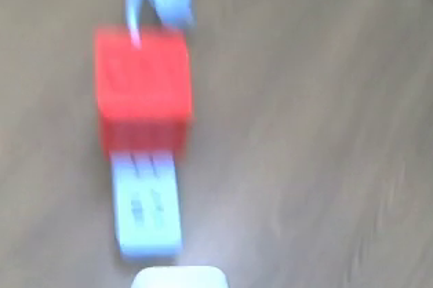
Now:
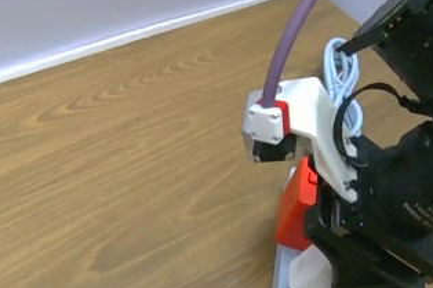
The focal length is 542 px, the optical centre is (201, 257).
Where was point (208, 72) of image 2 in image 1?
out of view
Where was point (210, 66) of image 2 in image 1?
out of view
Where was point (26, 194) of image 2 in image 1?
out of view
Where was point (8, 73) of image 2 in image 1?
out of view
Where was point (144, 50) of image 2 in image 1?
out of view
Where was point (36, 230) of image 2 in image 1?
out of view
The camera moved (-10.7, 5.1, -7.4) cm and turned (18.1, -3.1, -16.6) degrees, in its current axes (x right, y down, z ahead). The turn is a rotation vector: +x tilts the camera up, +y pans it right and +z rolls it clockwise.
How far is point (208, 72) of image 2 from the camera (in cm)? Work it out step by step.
In image 1: out of view, so can't triangulate
Depth ≈ 62.7 cm
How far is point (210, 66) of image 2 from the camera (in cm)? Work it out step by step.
In image 1: out of view, so can't triangulate
Depth ≈ 63.3 cm
